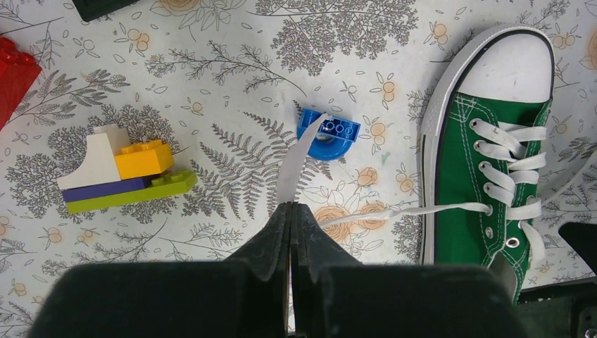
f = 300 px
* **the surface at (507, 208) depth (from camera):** 0.222 m.
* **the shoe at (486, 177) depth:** 0.231 m.
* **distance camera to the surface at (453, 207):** 0.252 m.
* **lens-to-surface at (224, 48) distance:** 0.244 m.
